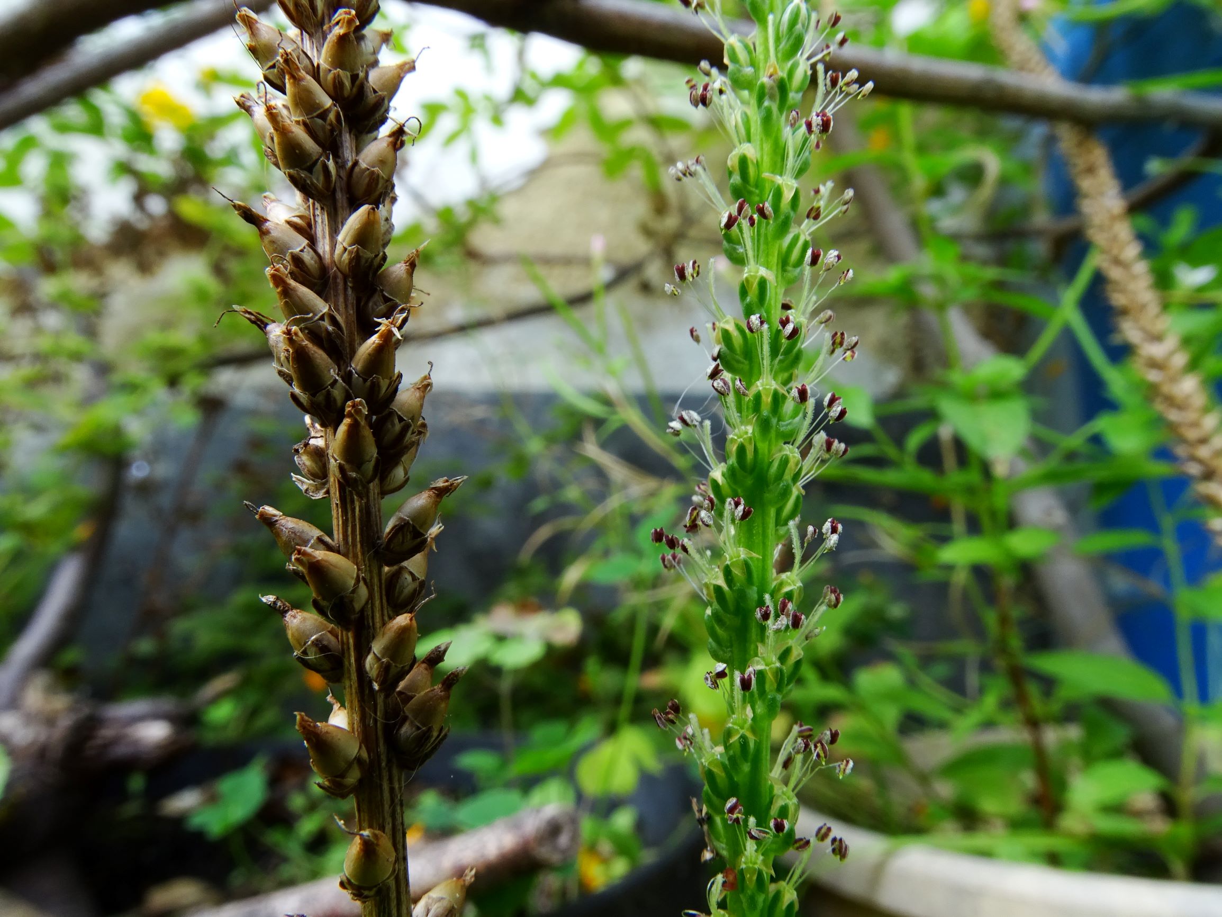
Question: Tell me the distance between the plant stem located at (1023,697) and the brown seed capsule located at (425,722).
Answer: ~125 mm

